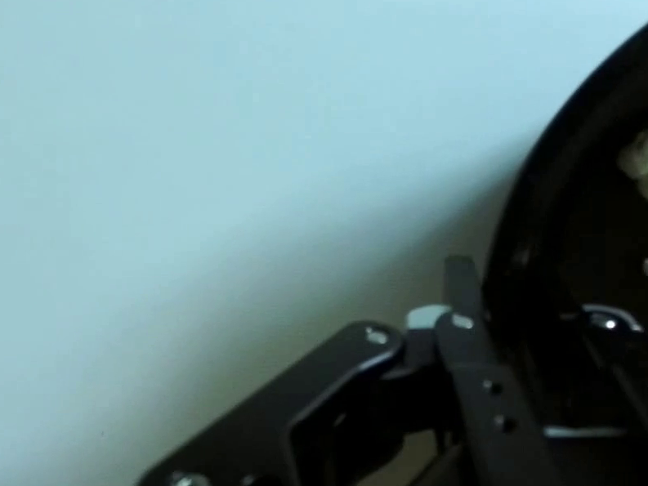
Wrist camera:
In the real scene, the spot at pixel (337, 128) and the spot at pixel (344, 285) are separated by 5.2 centimeters, point to point.
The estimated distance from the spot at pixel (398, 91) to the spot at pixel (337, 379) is 10.1 centimeters.
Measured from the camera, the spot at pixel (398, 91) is 17.8 centimeters away.
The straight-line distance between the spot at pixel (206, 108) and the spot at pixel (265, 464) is 12.3 centimeters.
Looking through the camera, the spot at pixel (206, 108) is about 18.5 centimeters away.
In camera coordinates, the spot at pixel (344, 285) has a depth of 19.9 centimeters.
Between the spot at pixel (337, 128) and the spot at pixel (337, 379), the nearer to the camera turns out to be the spot at pixel (337, 379).
